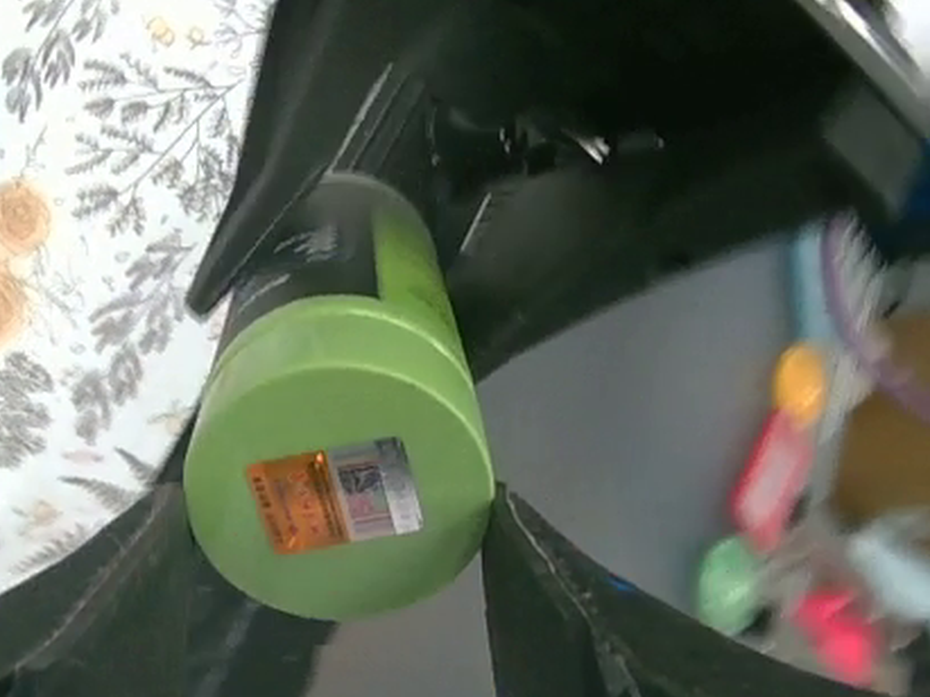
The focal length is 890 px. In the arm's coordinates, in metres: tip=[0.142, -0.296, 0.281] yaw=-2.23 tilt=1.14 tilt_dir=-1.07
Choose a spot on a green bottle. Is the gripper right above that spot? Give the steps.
Green bottle: at (336, 469)
Going straight down, the gripper lands at: (338, 506)
Gap right in the image ≈ -0.009 m
Gap up in the image ≈ 0.005 m
Image right, in the arm's axes = (cos(yaw), sin(yaw)) = (cos(-2.23), sin(-2.23)) = (-0.612, -0.790)
Image up, in the arm's axes = (-sin(yaw), cos(yaw)) = (0.790, -0.612)
Move = gap right × image right + gap up × image up = -0.009 × (-0.612, -0.790) + 0.005 × (0.790, -0.612) = (0.009, 0.004) m
New position = tip + move = (0.142, -0.296) + (0.009, 0.004) = (0.151, -0.292) m
Length of the move = √(0.009² + 0.004²) = 0.010 m
Lined up (within 0.02 m)? 0.010 < 0.02, so yes
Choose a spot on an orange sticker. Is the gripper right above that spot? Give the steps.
Orange sticker: at (290, 487)
Going straight down, the gripper lands at: (338, 506)
Gap right in the image ≈ -0.013 m
Gap up in the image ≈ 0.002 m
Image right, in the arm's axes = (cos(yaw), sin(yaw)) = (cos(-2.23), sin(-2.23)) = (-0.612, -0.790)
Image up, in the arm's axes = (-sin(yaw), cos(yaw)) = (0.790, -0.612)
Move = gap right × image right + gap up × image up = -0.013 × (-0.612, -0.790) + 0.002 × (0.790, -0.612) = (0.010, 0.009) m
New position = tip + move = (0.142, -0.296) + (0.010, 0.009) = (0.152, -0.287) m
Length of the move = √(0.010² + 0.009²) = 0.013 m
Lined up (within 0.02 m)? 0.013 < 0.02, so yes
